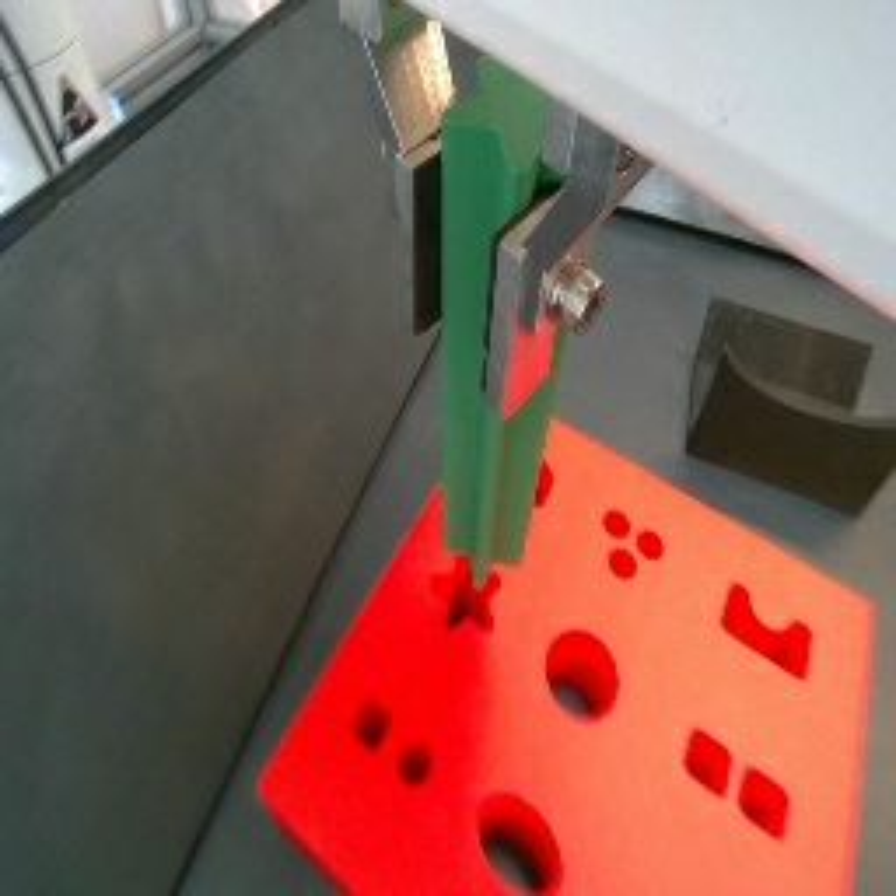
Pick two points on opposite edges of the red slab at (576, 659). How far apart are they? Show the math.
Actual size ~ 27.1 cm
Endpoints: (334, 659), (869, 659)
Apparent size = 869 - 334 = 535 px
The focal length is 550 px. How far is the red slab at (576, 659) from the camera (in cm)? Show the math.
Distance from the camera = focal length * actual size / apparent size = 550 * 27.1 / 535 = 27.9 cm
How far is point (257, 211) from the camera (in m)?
0.356
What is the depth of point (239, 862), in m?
0.273
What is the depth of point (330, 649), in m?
0.329
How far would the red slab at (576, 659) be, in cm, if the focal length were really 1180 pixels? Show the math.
Distance from the camera = focal length * actual size / apparent size = 1180 * 27.1 / 535 = 59.8 cm
